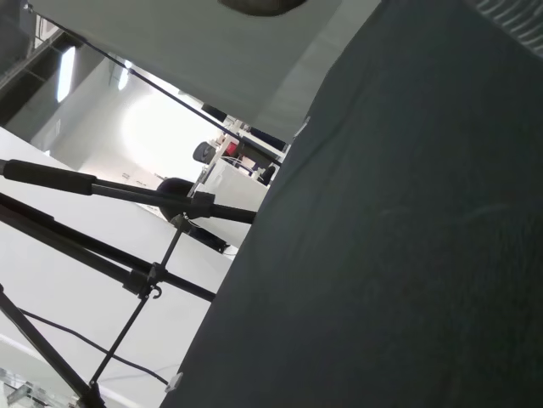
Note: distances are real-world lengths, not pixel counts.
What's the as-the-crow-flies distance from pixel <14, 265> to pixel <438, 297>?
Answer:
211.0 cm
What distance separates pixel <92, 258> from the camera?
Answer:
81.9 cm
Pixel <14, 265> closer than 110 cm to the lens?
Answer:
No
Between pixel <262, 250> and pixel <189, 273>, which is further from where the shot was taken?
Answer:
Pixel <189, 273>
Range to pixel <512, 132>?
Answer:
21.4 cm
Estimate the distance between the camera and pixel <439, 71>.
Answer:
34.3 cm
I'd like the distance from the camera to pixel <438, 297>.
Answer:
19.4 cm
If you stretched a string from pixel <512, 132> straight to pixel <189, 273>, how long would it be?
Answer:
232.5 cm
